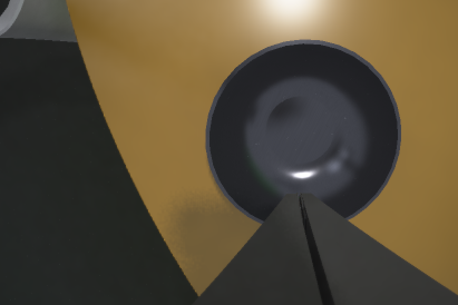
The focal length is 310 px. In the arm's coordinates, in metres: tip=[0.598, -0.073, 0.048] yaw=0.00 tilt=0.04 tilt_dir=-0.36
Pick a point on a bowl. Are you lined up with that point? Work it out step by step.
Bowl: at (303, 129)
Where the gripper would land: (283, 140)
Offset right in the picture ≈ 0.017 m
Offset up in the picture ≈ 0.009 m
Picture right, in the arm's axes = (cos(yaw), sin(yaw)) = (cos(0.00), sin(0.00)) = (1.000, 0.000)
Picture up, in the arm's axes = (-sin(yaw), cos(yaw)) = (0.000, 1.000)
Move = offset right * picture right + offset up * picture up = 0.017 * (1.000, 0.000) + 0.009 * (0.000, 1.000) = (0.017, 0.009) m
Goal = tip + move = (0.598, -0.073) + (0.017, 0.009) = (0.615, -0.064) m
Distance to move = sqrt(0.017^2 + 0.009^2) = 0.019 m
Lined up (within 0.02 m)? 0.019 < 0.02, so yes
